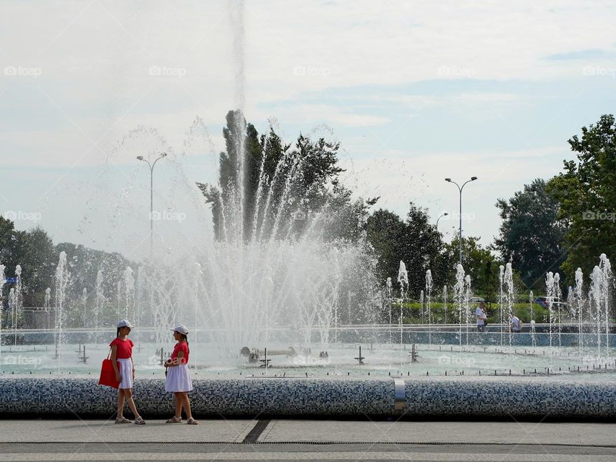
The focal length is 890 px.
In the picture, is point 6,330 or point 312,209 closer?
point 6,330

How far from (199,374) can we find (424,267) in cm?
4291

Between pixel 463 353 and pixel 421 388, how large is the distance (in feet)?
44.6

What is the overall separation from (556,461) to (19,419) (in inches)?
255

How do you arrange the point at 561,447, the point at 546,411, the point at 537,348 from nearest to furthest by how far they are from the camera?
the point at 561,447 < the point at 546,411 < the point at 537,348

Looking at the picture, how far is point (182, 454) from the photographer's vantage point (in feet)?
28.0

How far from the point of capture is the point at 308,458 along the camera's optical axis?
832 cm

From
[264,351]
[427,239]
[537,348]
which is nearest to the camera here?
[264,351]

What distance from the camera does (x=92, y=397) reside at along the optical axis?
1092 centimetres

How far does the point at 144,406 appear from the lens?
10.9m

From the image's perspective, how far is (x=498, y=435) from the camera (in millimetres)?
9782

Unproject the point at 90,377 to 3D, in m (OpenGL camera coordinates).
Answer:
(-2.97, -2.00, -12.15)

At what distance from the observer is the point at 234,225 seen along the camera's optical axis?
23.7m

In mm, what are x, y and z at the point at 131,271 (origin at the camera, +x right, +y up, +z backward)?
(-8041, -1842, -40411)

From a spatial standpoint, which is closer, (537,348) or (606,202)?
(537,348)

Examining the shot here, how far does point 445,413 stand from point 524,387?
40.1 inches

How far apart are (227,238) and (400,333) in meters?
10.6

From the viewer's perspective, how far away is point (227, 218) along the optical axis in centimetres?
3931

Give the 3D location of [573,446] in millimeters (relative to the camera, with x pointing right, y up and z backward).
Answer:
(2707, -2195, -9102)

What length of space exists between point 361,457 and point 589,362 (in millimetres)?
14448

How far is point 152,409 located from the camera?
10932 millimetres

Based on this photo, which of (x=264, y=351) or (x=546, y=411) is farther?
(x=264, y=351)

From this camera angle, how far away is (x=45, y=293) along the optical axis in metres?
66.4
